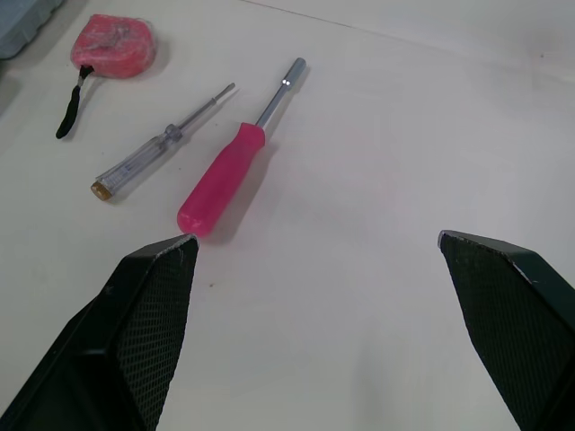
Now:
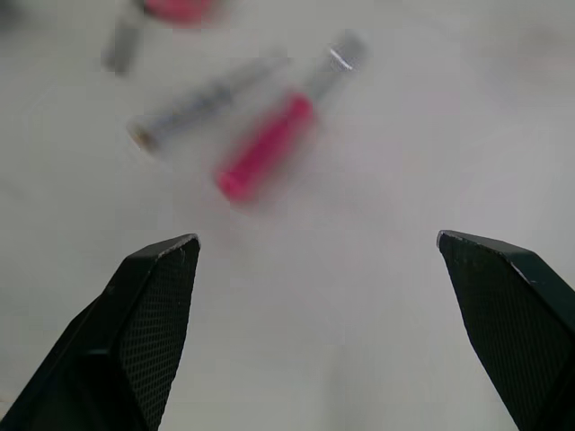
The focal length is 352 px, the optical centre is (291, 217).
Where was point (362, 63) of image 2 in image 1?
[307, 83]
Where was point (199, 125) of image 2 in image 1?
[154, 167]
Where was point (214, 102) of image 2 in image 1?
[167, 143]
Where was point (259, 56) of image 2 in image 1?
[206, 92]
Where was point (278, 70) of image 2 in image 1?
[227, 103]
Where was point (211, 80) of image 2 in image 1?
[162, 122]
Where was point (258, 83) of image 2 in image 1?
[208, 118]
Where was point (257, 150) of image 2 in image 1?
[212, 182]
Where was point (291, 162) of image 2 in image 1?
[249, 189]
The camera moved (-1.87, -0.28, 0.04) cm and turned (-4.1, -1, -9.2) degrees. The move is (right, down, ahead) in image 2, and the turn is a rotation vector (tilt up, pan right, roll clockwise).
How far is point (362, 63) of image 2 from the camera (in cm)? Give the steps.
Match in image 1: (307, 83)
Lens distortion: small
Corrected for the turn = (307, 83) rotated by (4.1, 1, 9.2) degrees = (338, 58)
Shift in x = 338 - 362 = -24 px
Pixels from centre = 338 - 291 = 47 px
Depth = (focal length * move right - pixels from centre * move ahead) / shift = (352 * (-1.87) - 47 * 0.04) / (-24) = (-658.24 - 1.88) / (-24) = -660.12 / (-24) = 27.5 cm
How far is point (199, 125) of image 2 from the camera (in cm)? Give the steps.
Match in image 1: (154, 167)
Lens distortion: small
Corrected for the turn = (154, 167) rotated by (4.1, 1, 9.2) degrees = (171, 120)
Shift in x = 171 - 199 = -28 px
Pixels from centre = 171 - 291 = -120 px
Depth = (focal length * move right - pixels from centre * move ahead) / shift = (352 * (-1.87) - (-120) * 0.04) / (-28) = (-658.24 - (-4.8)) / (-28) = -653.44 / (-28) = 23.3 cm
